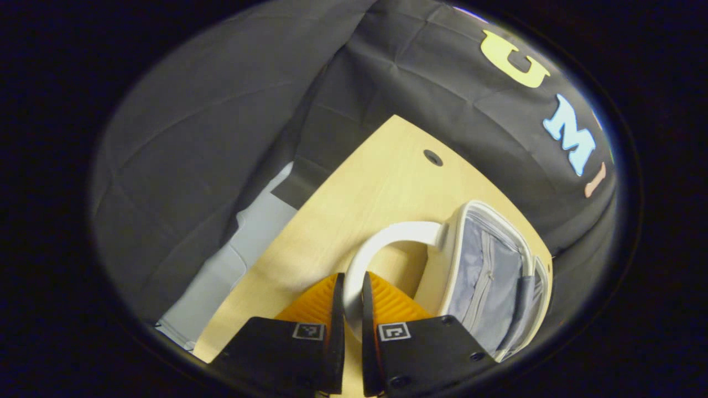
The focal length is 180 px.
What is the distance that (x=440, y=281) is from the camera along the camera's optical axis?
12.0cm

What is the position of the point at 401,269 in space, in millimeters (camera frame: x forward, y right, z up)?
(177, 52, -84)

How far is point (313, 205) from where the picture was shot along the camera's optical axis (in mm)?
196

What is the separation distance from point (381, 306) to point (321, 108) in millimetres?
987

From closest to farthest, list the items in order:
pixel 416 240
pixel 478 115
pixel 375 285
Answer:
pixel 375 285
pixel 416 240
pixel 478 115

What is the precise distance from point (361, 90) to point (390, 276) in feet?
2.794

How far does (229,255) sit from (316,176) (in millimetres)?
788

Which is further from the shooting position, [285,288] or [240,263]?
[240,263]

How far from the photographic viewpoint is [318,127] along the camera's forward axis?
898mm

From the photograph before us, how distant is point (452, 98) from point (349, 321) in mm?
834

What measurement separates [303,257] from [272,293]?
5.0 cm

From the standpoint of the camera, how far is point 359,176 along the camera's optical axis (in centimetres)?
25.6

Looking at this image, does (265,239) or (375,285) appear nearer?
(375,285)

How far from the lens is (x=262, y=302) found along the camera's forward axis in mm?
112

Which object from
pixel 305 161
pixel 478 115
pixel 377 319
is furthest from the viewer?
pixel 305 161

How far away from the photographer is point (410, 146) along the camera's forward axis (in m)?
0.393

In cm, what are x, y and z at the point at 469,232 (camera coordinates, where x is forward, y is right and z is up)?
(18.6, 14.6, -4.3)

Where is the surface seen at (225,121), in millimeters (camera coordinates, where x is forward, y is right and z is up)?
(403, -413, 295)

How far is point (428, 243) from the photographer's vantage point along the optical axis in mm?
161

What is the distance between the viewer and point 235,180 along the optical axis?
649 mm

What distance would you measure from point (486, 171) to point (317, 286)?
2.786 ft

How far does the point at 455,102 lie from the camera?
20.96 inches

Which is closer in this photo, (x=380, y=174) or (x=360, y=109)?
(x=380, y=174)
